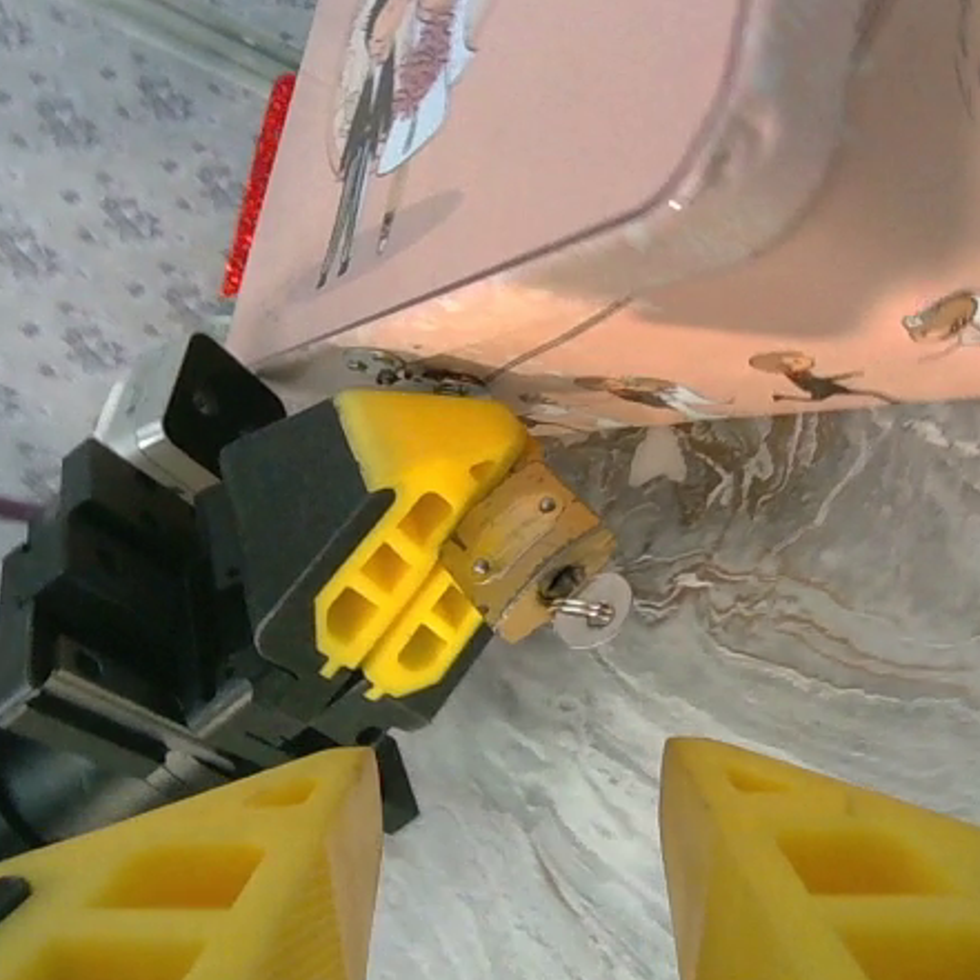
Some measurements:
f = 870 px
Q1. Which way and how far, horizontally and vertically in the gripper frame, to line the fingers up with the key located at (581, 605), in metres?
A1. Right: 0.012m and down: 0.021m.

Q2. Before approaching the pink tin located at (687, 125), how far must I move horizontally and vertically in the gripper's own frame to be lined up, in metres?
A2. Right: 0.021m and up: 0.063m.

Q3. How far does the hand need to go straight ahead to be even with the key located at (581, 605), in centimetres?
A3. 6.4cm.

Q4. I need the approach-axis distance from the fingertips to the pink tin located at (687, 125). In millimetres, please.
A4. 45mm.

